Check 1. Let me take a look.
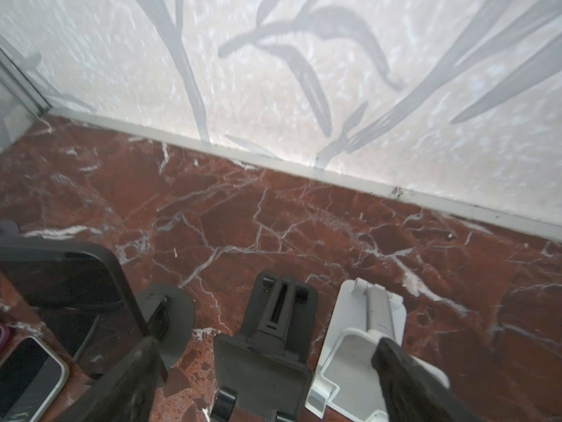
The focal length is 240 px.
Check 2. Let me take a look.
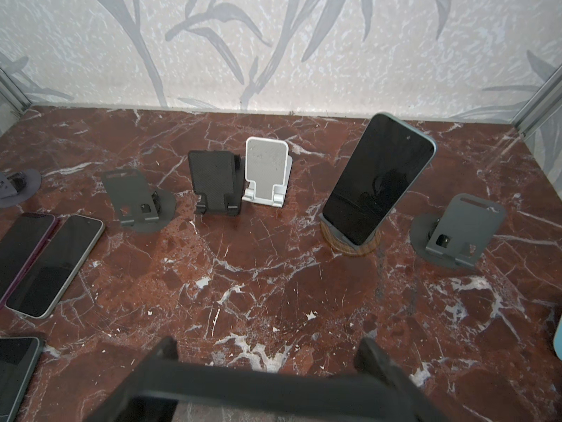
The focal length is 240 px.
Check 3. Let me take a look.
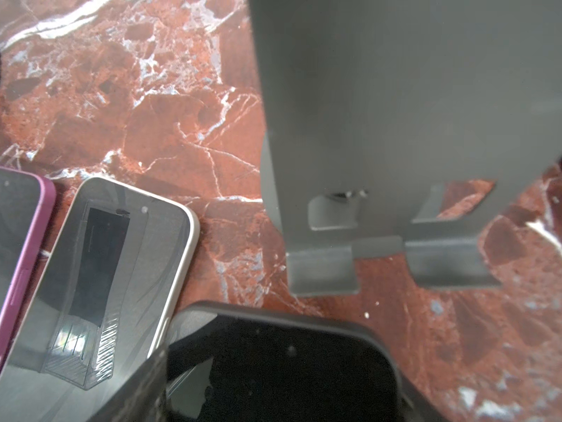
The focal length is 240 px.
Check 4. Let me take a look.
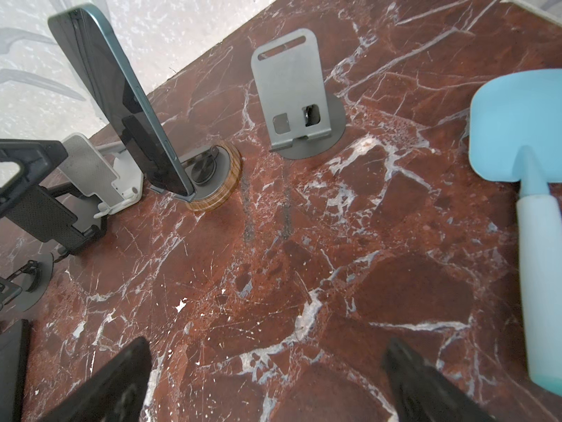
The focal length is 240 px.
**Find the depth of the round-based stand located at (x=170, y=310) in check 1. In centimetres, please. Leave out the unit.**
25.5

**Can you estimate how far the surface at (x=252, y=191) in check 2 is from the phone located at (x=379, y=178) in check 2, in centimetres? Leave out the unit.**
19.9

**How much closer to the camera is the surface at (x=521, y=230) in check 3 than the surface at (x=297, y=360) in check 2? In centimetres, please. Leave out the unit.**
18.7

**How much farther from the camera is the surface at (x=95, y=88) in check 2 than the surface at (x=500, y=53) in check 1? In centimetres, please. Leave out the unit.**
33.6

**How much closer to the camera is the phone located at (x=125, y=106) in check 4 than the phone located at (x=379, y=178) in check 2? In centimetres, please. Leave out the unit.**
9.7

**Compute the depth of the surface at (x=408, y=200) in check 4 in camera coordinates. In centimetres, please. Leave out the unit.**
20.2

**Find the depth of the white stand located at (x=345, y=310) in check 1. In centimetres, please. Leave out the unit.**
25.1

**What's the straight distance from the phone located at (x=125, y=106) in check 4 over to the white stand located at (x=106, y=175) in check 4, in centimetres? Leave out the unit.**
15.9

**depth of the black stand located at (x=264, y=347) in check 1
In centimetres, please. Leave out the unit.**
16.4

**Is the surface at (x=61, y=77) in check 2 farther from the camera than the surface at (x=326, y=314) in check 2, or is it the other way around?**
surface at (x=61, y=77) in check 2

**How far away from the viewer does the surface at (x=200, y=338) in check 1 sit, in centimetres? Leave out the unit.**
24.2

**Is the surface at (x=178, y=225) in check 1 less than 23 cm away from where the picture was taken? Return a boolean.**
false

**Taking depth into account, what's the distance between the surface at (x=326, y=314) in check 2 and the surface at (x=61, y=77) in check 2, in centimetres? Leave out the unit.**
76.3

